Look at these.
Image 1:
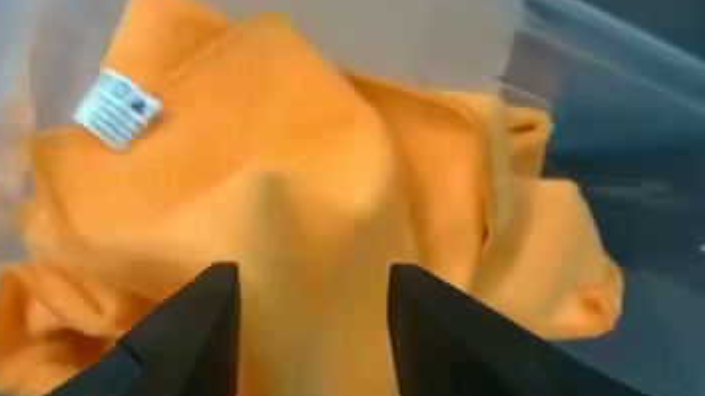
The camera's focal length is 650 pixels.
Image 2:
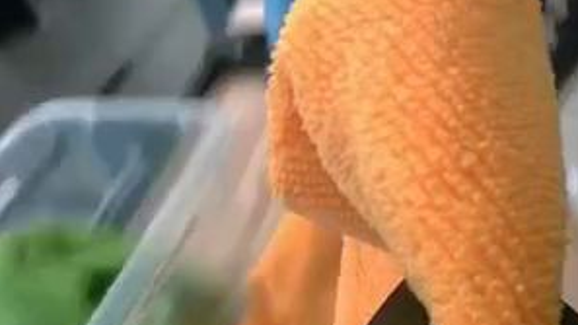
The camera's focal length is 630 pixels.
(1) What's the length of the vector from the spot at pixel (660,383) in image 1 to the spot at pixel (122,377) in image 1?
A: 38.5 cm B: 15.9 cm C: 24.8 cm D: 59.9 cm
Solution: C
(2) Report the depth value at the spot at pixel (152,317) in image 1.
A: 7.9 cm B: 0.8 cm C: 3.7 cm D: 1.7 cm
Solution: A
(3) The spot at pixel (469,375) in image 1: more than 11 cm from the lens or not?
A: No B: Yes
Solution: A
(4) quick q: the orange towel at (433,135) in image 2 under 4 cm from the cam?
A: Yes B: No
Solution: B
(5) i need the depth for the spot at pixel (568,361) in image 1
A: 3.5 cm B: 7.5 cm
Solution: B
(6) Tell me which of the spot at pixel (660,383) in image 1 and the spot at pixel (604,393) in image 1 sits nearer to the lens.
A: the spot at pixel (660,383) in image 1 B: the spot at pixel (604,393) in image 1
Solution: B
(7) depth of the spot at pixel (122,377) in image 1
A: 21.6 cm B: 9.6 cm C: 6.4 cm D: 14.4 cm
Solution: C
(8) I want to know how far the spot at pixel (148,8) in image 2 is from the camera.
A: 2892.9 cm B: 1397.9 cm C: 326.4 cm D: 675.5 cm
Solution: C
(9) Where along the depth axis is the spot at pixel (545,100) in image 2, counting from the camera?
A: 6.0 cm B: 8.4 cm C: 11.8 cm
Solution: B
